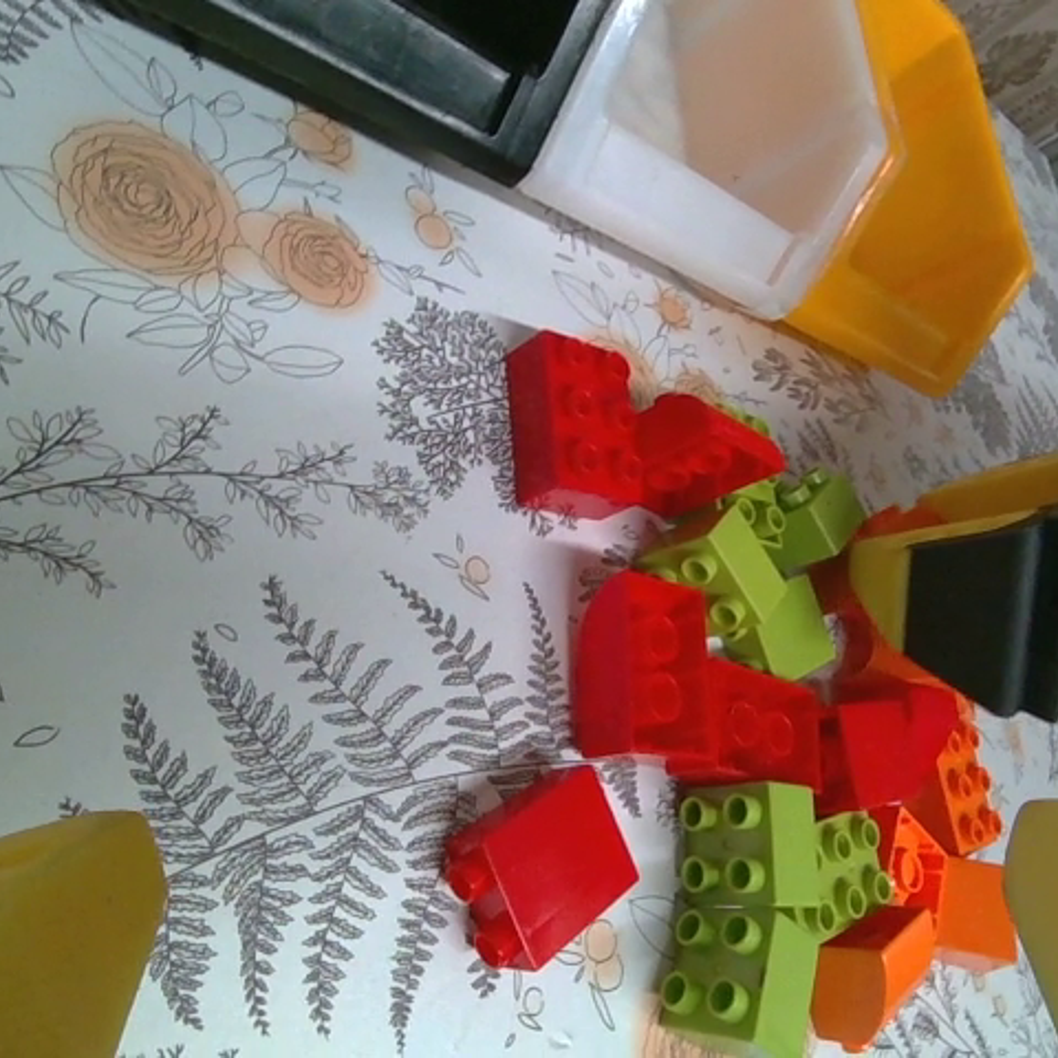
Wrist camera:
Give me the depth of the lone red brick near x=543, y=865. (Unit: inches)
7.7 in
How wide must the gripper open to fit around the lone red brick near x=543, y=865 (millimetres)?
40 mm
